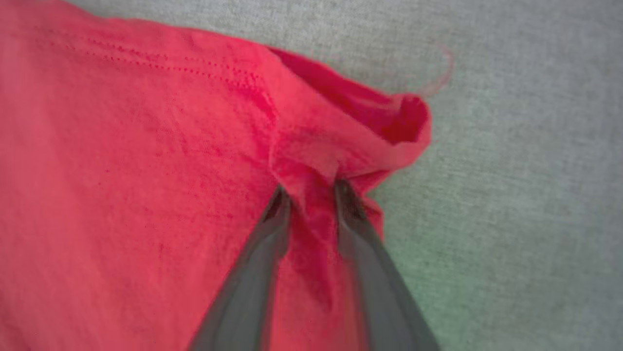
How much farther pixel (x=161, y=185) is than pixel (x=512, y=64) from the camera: 2.3 centimetres.
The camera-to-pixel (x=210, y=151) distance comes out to 11.7 centimetres.
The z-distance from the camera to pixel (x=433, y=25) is 9.6 centimetres.
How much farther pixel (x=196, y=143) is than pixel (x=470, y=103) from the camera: 2.4 centimetres.
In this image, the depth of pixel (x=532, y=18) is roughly 9.2 centimetres.
